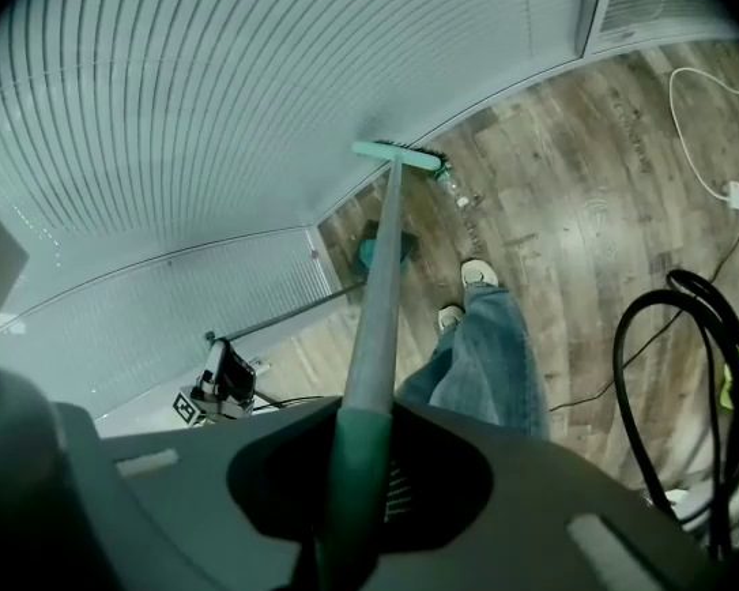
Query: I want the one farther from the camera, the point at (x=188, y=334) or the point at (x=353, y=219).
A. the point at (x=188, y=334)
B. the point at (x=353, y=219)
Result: B. the point at (x=353, y=219)
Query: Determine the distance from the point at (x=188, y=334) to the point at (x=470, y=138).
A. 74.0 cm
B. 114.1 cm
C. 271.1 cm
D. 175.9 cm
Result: B. 114.1 cm
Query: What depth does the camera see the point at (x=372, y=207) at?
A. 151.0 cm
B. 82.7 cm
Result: B. 82.7 cm
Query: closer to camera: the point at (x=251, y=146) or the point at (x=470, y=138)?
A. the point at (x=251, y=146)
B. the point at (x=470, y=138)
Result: A. the point at (x=251, y=146)
